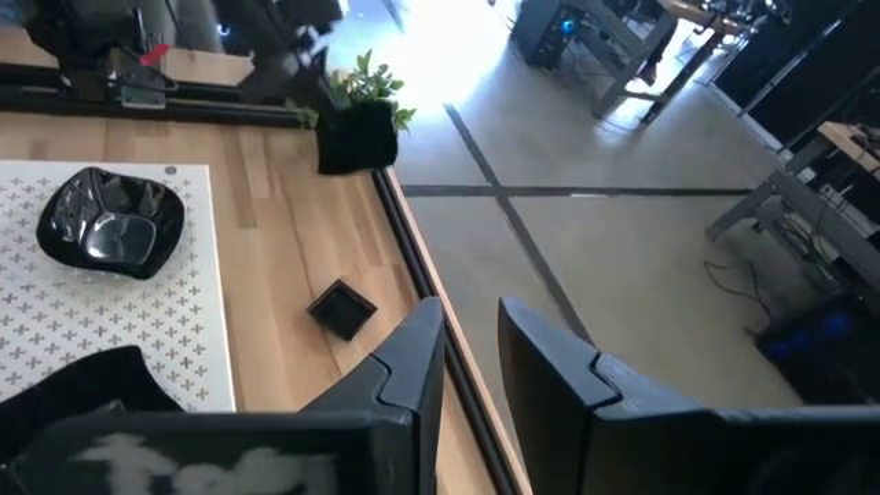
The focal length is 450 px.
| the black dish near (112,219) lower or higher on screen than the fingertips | higher |
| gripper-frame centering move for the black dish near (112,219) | left 25.1cm, then down 4.2cm |
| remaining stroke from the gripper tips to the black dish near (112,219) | 21.5cm |
